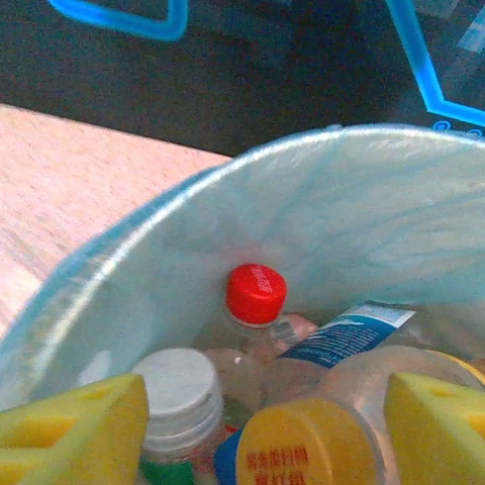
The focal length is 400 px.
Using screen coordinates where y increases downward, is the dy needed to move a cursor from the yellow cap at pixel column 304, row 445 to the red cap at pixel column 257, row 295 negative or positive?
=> negative
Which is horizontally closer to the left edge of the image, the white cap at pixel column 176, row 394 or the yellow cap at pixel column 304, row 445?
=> the white cap
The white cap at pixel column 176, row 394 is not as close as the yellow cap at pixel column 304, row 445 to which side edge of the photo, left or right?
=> right
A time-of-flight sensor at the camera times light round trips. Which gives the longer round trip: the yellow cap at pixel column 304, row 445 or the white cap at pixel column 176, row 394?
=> the white cap
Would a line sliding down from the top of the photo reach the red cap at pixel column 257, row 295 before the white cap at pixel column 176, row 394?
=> yes
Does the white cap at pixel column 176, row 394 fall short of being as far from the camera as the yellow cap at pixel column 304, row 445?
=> no
